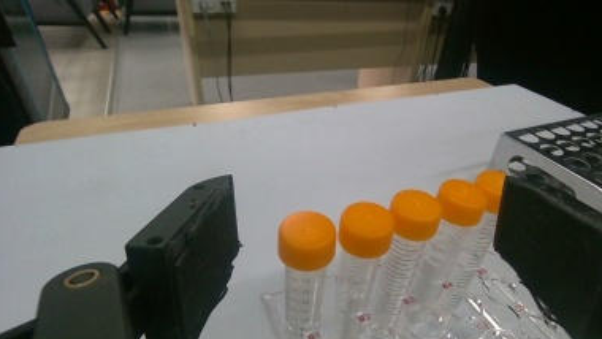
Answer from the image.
The breadth of the orange cap located at (306,233) is about 19 millimetres.
